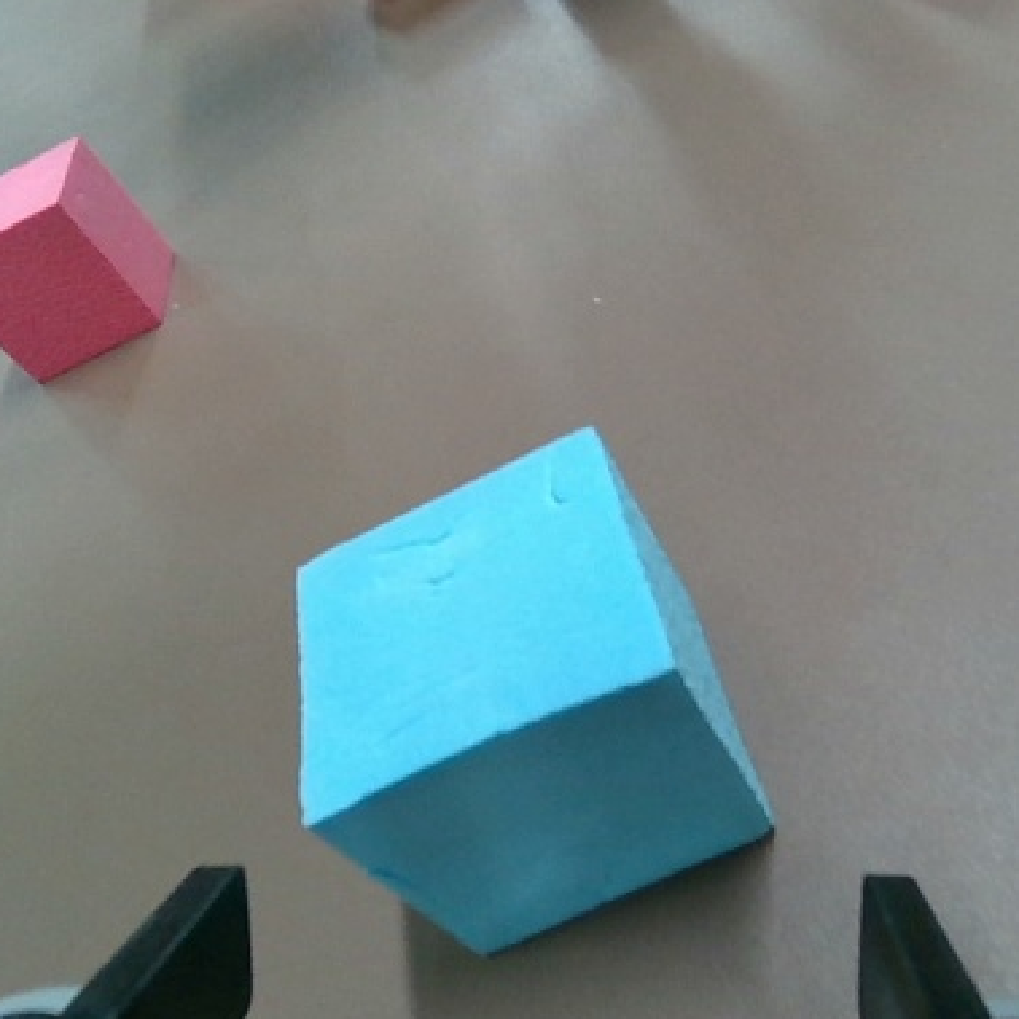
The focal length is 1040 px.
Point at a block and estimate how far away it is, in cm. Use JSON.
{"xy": [528, 754], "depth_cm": 16.1}
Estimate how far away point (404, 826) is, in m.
0.166
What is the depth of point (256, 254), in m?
0.430
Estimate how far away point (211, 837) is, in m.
0.242
